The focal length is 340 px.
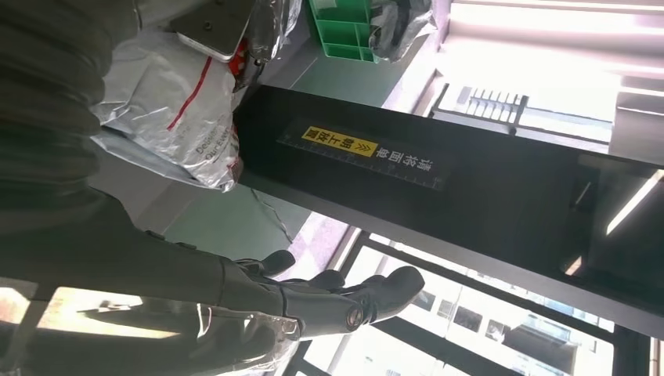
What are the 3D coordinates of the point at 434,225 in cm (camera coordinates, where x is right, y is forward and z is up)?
(7.6, 24.7, -2.4)

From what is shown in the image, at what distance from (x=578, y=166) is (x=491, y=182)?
2.34 inches

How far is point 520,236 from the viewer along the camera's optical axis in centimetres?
22.8

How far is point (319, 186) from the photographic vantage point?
0.943 feet

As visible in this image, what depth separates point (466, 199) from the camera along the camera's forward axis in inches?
9.80

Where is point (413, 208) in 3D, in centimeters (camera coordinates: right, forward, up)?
(6.3, 25.6, -1.2)

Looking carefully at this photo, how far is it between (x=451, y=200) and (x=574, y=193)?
0.081 m

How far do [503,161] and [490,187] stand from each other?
0.078ft

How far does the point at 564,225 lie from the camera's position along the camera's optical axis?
0.732 feet

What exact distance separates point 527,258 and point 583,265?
0.032 meters

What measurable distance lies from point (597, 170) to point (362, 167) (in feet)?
0.550

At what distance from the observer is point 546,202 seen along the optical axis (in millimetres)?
233

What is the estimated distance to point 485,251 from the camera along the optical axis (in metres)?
0.230

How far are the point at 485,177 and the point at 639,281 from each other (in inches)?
4.24

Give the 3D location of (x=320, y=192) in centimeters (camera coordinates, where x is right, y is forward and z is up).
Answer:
(-0.9, 28.5, 0.0)

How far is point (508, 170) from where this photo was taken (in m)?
0.250

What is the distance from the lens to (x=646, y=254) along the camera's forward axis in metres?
0.205

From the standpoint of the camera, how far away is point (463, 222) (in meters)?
0.242
